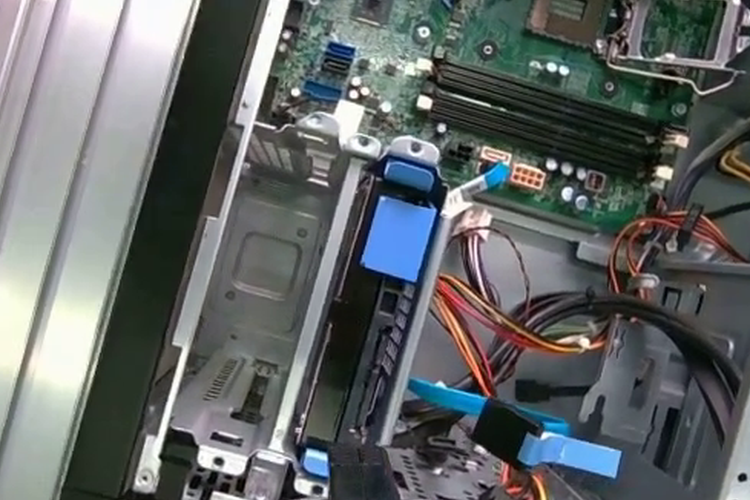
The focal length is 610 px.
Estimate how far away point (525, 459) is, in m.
0.16
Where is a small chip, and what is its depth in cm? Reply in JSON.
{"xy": [375, 0], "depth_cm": 35.2}
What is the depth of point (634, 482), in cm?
31.3
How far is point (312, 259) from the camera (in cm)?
37.0
